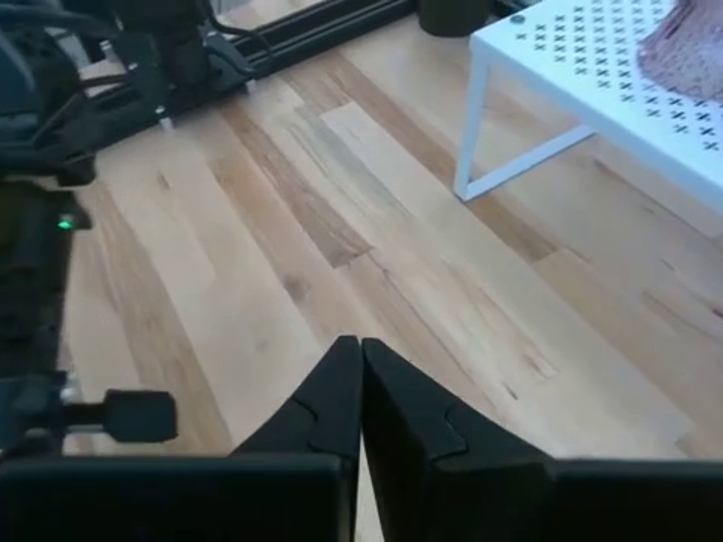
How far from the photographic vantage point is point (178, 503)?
0.111ft

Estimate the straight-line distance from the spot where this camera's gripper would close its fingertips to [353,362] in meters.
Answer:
0.021

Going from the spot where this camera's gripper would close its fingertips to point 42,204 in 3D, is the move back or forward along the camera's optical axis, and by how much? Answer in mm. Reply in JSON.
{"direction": "forward", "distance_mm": 139}

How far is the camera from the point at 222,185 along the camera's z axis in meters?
0.485

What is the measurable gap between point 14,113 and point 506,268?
35.0cm

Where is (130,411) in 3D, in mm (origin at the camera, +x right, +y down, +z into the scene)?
(-130, 79, 262)

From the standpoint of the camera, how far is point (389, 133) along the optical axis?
51.4 cm

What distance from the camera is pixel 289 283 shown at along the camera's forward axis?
411mm

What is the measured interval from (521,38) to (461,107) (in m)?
0.213

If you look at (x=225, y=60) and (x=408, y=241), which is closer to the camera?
(x=408, y=241)

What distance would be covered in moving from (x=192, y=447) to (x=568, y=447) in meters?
0.253

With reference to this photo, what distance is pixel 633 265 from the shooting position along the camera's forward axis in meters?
0.404

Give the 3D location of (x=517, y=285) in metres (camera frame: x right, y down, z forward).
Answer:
(0.121, 0.011, 0.398)

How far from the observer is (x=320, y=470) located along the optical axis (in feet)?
0.115

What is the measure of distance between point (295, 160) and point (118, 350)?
250mm

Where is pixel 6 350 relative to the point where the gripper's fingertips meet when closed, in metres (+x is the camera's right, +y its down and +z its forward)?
(-0.171, 0.019, 0.110)

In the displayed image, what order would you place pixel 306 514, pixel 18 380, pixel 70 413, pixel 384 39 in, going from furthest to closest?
pixel 384 39
pixel 70 413
pixel 18 380
pixel 306 514

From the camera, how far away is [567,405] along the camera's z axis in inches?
13.47

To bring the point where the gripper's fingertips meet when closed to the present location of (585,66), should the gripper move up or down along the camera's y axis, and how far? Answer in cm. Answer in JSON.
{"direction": "up", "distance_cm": 13.8}

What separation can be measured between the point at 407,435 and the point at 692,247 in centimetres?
42.9

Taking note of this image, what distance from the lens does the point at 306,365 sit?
1.208 ft

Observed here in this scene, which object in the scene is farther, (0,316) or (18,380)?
(0,316)

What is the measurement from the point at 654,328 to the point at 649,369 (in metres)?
0.034

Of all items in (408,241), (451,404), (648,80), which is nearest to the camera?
(451,404)

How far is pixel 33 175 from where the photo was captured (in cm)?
24.5

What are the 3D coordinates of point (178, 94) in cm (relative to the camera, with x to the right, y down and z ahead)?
(-20.9, -20.2, 54.1)
